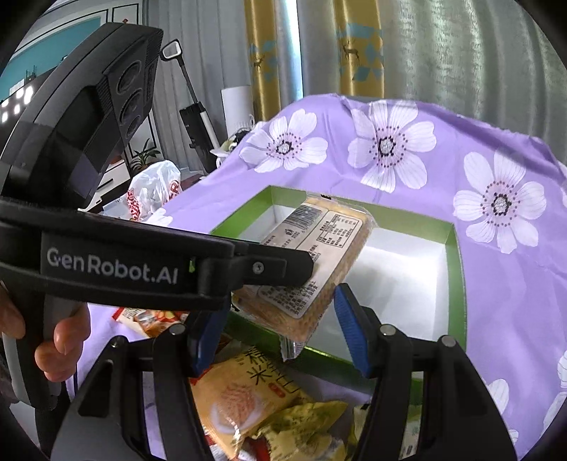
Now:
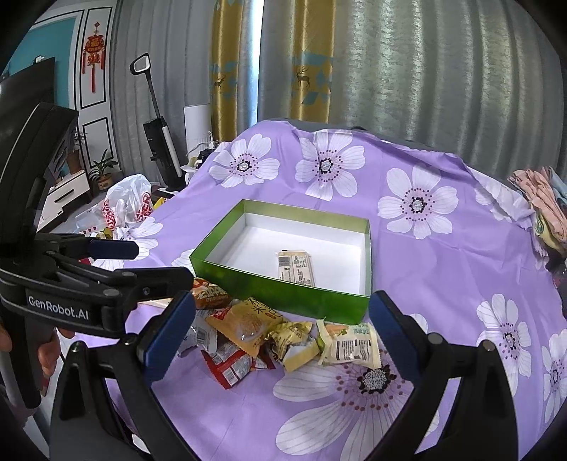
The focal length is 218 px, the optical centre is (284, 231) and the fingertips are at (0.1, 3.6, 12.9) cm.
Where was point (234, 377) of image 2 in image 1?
out of view
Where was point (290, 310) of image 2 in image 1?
[319, 373]
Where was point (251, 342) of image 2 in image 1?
[228, 436]
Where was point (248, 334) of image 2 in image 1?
[226, 423]
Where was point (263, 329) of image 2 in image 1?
[254, 418]
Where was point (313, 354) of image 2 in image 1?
out of view
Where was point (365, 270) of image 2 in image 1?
[448, 304]
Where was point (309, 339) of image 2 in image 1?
[332, 444]
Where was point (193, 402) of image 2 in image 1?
out of view
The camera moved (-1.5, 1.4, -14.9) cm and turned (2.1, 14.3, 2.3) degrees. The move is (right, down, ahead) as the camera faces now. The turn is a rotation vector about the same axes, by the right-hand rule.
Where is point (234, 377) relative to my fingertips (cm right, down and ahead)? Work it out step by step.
Match in image 1: out of view, so can't triangulate
Depth by eye ≈ 20.9 cm
Right of the camera ≈ -5.9 cm
Down from the camera ≈ 17.1 cm
From the fingertips = (right, down, depth) − fingertips = (-5.9, 17.1, 20.9) − (0.1, 3.6, 12.9) = (-6.0, 13.5, 8.0) cm
Between the fingers? no
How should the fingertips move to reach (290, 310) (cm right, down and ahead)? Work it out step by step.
Match in image 1: (319, 373)
Lens distortion: too large to triangulate
Depth by eye ≈ 30.8 cm
Right of the camera ≈ 0.9 cm
Down from the camera ≈ 11.6 cm
From the fingertips = (right, down, depth) − fingertips = (0.9, 11.6, 30.8) − (0.1, 3.6, 12.9) = (0.8, 8.0, 17.9) cm
Between the fingers? no
